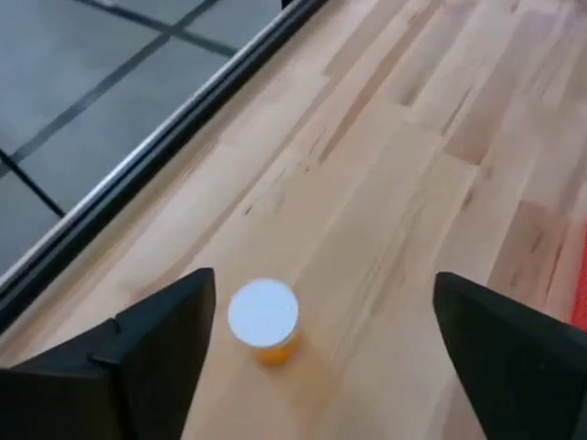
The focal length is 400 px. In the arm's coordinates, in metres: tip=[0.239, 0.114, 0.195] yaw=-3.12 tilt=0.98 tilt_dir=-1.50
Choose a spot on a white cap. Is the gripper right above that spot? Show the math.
White cap: pixel (263, 304)
Spot straight below the gripper: (333, 421)
Gap right in the picture ≈ -0.041 m
Gap up in the picture ≈ 0.057 m
Picture right, in the arm's axes = (cos(yaw), sin(yaw)) = (cos(-3.12), sin(-3.12)) = (-1.000, -0.022)
Picture up, in the arm's axes = (-sin(yaw), cos(yaw)) = (0.022, -1.000)
Move = gap right × picture right + gap up × picture up = -0.041 × (-1.000, -0.022) + 0.057 × (0.022, -1.000) = (0.042, -0.056) m
Target = tip + move = (0.239, 0.114) + (0.042, -0.056) = (0.281, 0.058) m
Distance to move = √(0.042² + (-0.056)²) = 0.070 m
Lined up (within 0.02 m)? 0.070 ≥ 0.02, so no
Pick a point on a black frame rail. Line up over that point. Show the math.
Black frame rail: pixel (18, 289)
Spot straight below the gripper: (333, 421)
Gap right in the picture ≈ -0.260 m
Gap up in the picture ≈ 0.102 m
Picture right, in the arm's axes = (cos(yaw), sin(yaw)) = (cos(-3.12), sin(-3.12)) = (-1.000, -0.022)
Picture up, in the arm's axes = (-sin(yaw), cos(yaw)) = (0.022, -1.000)
Move = gap right × picture right + gap up × picture up = -0.260 × (-1.000, -0.022) + 0.102 × (0.022, -1.000) = (0.262, -0.096) m
Target = tip + move = (0.239, 0.114) + (0.262, -0.096) = (0.501, 0.018) m
Distance to move = √(0.262² + (-0.096)²) = 0.279 m
Lined up before moving (within 0.02 m)? 0.279 ≥ 0.02, so no
